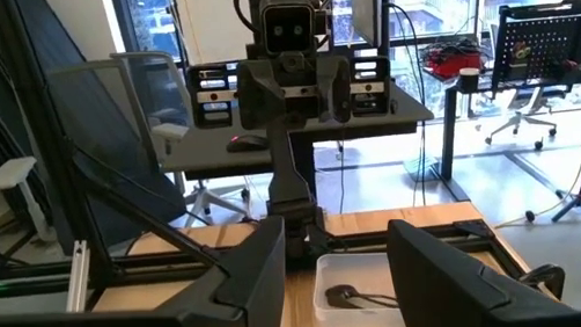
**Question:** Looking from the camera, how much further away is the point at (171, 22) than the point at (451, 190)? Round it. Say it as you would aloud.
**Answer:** Eighty-five centimetres.

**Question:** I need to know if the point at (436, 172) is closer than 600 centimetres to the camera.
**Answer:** Yes.

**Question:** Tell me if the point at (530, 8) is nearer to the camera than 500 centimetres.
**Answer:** Yes.

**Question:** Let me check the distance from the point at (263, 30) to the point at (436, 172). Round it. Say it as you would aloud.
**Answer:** Two hundred seventy-two centimetres.

